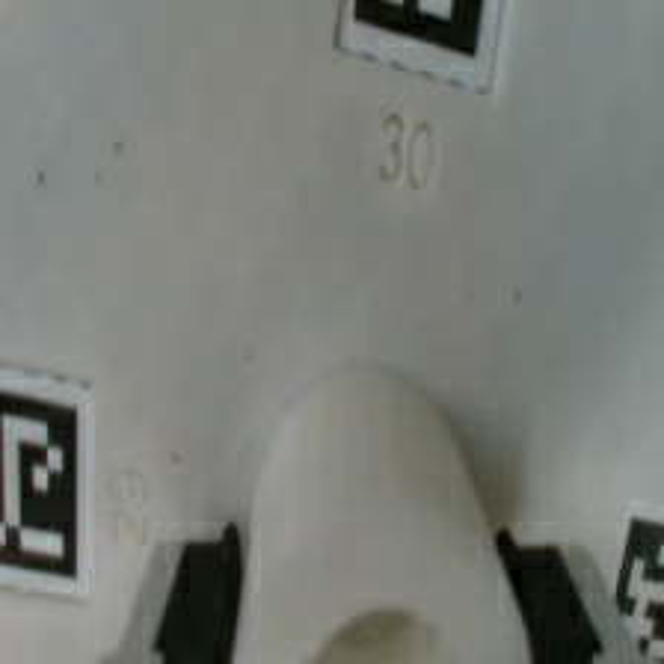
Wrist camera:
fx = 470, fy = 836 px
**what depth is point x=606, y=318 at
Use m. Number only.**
0.085

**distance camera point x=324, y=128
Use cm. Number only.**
7.7

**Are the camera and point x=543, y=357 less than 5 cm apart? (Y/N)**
N

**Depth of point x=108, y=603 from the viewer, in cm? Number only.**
9.0

